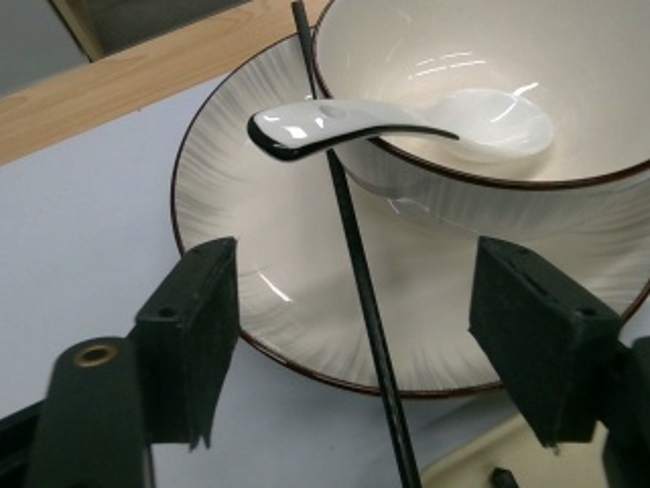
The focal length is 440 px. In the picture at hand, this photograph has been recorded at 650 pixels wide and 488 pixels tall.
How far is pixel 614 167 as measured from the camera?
0.14 metres

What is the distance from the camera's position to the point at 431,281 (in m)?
0.17

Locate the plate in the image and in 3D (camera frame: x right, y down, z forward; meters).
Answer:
[287, 295], at (-0.014, 0.019, 0.166)

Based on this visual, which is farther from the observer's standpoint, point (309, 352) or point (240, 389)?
point (240, 389)

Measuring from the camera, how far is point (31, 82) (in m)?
1.11

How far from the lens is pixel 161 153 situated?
223 millimetres

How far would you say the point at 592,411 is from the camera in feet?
0.23

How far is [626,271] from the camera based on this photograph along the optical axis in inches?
5.51

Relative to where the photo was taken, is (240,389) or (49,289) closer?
(240,389)

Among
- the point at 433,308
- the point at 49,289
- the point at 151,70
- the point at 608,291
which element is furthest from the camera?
the point at 151,70

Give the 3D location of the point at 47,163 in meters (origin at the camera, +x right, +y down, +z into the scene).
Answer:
(-0.147, -0.042, 0.227)

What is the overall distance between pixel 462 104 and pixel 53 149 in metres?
0.21

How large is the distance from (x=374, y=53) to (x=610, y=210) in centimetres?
10.1

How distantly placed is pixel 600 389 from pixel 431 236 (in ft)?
0.35

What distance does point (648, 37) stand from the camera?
0.467ft

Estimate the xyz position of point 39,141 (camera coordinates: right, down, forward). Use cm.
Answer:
(-17.7, -6.3, 26.5)

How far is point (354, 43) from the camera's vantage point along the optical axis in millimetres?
156

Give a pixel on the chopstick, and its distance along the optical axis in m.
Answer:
(364,295), 0.135 m
